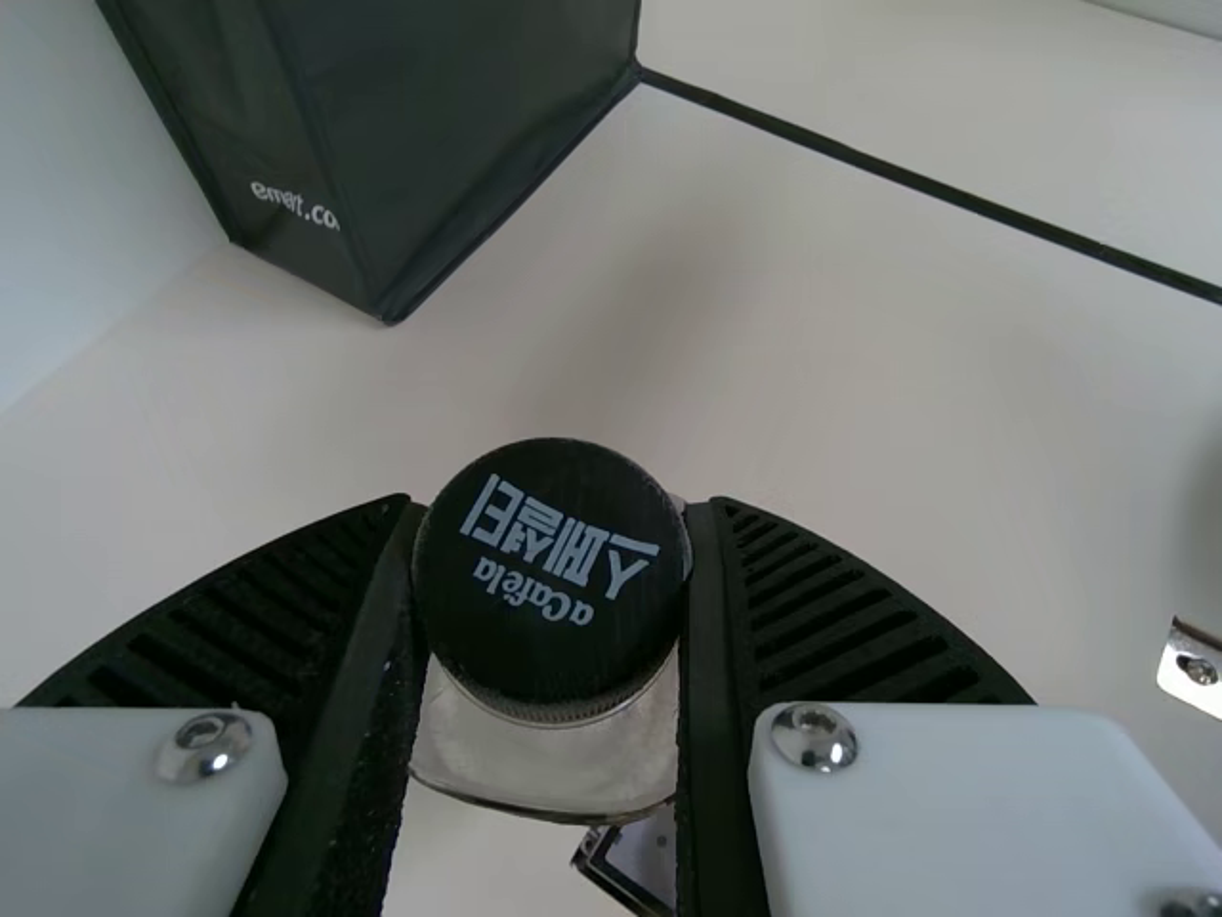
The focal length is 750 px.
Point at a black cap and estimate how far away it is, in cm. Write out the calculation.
Pixel: (554, 554)
Edge pixels: (550, 440), (550, 721)
Size in pixels = 721 - 440 = 281 px
Actual size ≈ 4.0 cm
Depth = focal length * actual size / size in pixels = 750 * 4.0 / 281 = 10.7 cm
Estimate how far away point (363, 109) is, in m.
0.343
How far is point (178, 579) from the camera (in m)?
0.349
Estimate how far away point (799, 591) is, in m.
0.098
